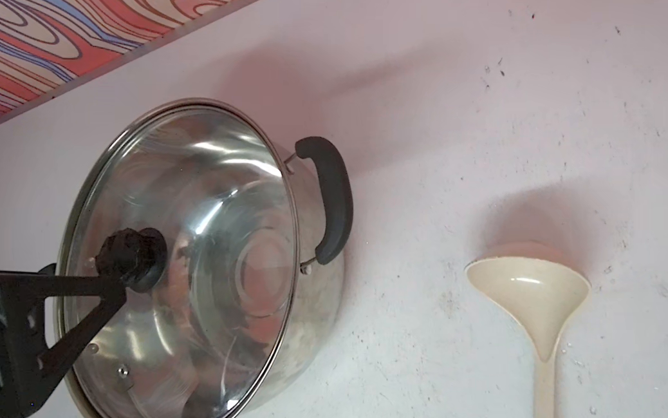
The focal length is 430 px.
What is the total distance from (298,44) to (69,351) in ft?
1.169

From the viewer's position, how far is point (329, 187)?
0.298m

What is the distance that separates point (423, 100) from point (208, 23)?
0.323 metres

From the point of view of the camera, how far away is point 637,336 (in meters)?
0.286

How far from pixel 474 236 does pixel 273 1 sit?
1.182 ft

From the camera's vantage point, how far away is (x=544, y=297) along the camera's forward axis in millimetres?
305

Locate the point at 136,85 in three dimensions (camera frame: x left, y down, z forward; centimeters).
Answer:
(25.7, -15.6, 63.5)

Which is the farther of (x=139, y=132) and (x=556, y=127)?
(x=139, y=132)

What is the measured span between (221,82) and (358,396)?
375mm

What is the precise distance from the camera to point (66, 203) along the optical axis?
0.665 m

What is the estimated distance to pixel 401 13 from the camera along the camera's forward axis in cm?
43.9

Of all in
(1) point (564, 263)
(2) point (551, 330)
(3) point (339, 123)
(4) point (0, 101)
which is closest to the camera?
(1) point (564, 263)

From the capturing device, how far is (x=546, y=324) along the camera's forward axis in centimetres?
31.1

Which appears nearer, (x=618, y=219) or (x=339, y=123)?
(x=618, y=219)

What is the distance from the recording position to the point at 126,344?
446mm

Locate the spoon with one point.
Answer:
[528,279]

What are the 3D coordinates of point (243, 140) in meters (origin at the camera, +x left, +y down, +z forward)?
(0.078, -0.059, 0.412)

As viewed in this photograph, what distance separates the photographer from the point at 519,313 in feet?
1.050
